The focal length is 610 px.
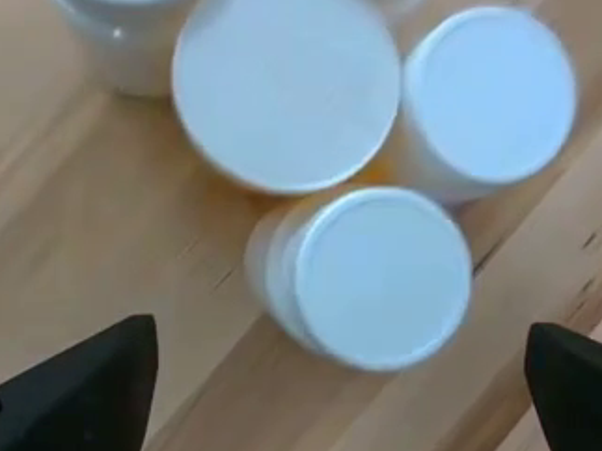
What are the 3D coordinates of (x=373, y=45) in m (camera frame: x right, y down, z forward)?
(0.014, -0.036, 0.121)

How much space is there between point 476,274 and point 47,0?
0.15 m

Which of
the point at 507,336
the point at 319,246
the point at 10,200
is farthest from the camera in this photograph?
the point at 507,336

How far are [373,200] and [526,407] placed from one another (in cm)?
12.0

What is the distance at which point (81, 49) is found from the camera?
173 millimetres

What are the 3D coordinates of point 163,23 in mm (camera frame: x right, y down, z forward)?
(-27, -40, 121)

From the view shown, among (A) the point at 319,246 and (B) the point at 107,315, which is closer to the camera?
(A) the point at 319,246

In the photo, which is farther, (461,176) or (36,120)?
(36,120)

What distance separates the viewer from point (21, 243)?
0.17m

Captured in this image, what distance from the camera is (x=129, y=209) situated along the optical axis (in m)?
0.17

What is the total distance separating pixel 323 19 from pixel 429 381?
0.397 feet

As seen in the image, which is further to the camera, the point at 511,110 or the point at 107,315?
the point at 107,315

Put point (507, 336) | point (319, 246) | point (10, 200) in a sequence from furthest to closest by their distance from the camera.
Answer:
point (507, 336)
point (10, 200)
point (319, 246)

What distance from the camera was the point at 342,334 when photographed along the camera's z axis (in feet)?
0.37

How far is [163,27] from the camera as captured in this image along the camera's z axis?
0.12 metres

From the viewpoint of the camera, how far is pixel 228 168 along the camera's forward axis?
115 millimetres

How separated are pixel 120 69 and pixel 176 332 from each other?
0.07 meters

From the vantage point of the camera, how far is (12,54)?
0.17 metres

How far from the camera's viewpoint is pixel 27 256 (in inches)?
6.69

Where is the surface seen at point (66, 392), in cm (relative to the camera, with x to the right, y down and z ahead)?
(-2.9, 2.1, 7.4)

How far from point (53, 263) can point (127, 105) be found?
1.98 inches

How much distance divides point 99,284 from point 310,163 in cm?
8.7

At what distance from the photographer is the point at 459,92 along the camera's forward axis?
119 mm
